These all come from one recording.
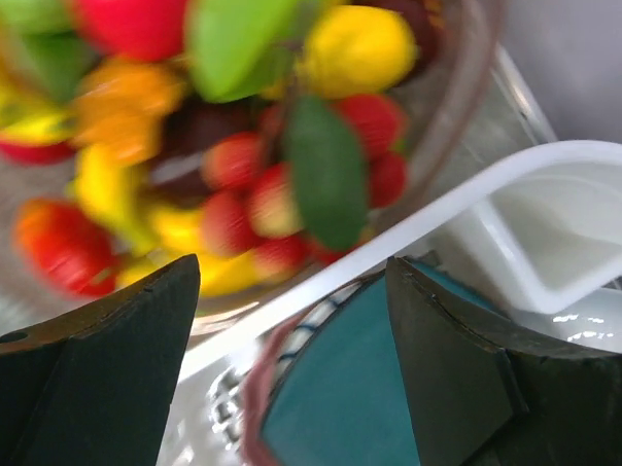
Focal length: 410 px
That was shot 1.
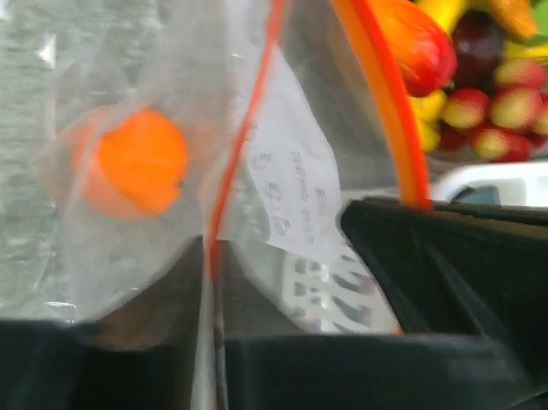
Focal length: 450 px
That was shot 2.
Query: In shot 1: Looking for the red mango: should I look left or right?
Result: Left.
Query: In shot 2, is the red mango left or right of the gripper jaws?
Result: Right.
